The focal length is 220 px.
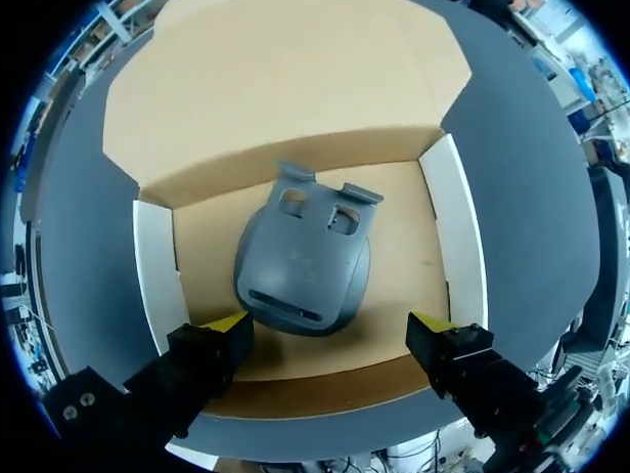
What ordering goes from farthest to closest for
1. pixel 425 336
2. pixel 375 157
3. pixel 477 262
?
pixel 375 157, pixel 477 262, pixel 425 336

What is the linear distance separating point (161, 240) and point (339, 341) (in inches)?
5.53

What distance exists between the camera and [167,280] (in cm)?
12.2

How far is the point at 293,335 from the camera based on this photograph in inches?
5.25

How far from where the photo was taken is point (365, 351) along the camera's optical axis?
0.426ft

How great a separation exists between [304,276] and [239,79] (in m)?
0.121

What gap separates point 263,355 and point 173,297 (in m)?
0.076

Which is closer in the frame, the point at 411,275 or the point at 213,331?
the point at 213,331

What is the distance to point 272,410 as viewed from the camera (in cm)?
9.6

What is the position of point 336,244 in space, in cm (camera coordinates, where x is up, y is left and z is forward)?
(-0.4, -1.2, 11.6)

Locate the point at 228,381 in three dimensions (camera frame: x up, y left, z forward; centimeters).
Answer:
(-6.0, 3.8, 7.1)

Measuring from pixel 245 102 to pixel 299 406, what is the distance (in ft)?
0.580

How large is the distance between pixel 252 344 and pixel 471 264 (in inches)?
5.44

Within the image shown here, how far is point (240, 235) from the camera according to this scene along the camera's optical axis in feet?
0.457

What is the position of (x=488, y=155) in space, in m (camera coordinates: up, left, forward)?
(0.077, -0.158, 0.141)

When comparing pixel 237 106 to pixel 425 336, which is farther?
pixel 237 106

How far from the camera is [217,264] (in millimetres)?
139

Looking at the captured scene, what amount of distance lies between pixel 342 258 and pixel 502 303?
0.521 feet

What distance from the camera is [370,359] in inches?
5.08

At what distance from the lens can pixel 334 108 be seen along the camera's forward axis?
0.102m

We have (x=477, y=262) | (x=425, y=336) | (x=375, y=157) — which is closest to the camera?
(x=425, y=336)

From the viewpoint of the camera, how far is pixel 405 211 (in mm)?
137

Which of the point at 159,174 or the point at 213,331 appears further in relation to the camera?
the point at 159,174
